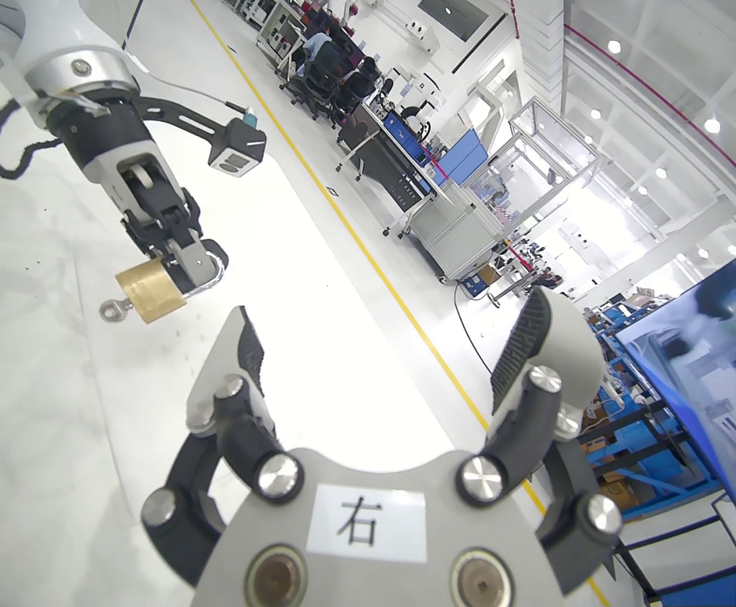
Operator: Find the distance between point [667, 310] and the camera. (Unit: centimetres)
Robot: It's about 132.2 centimetres away.
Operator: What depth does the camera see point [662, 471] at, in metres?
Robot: Close to 1.766 metres.
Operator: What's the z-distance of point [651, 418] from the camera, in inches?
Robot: Somewhere near 63.0 inches.
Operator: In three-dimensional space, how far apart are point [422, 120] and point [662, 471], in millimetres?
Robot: The distance is about 4226 millimetres.
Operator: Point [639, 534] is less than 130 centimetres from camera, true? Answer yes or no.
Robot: No.
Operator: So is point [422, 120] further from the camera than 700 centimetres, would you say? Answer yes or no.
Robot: No.
